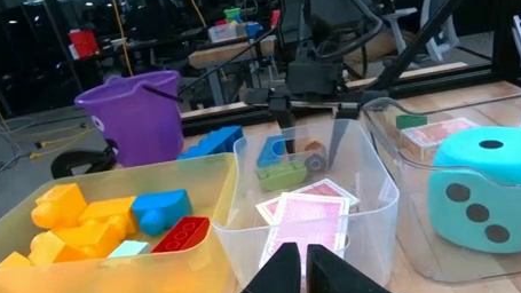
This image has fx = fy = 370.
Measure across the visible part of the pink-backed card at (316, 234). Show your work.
Real size ≈ 4.9 cm
Opposite edges: (275, 227), (344, 239)
Size in the image = √((344 − 275)² + (239 − 227)²) = 70 px
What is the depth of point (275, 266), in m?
0.089
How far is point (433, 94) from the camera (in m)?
0.685
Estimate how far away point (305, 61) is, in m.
0.415
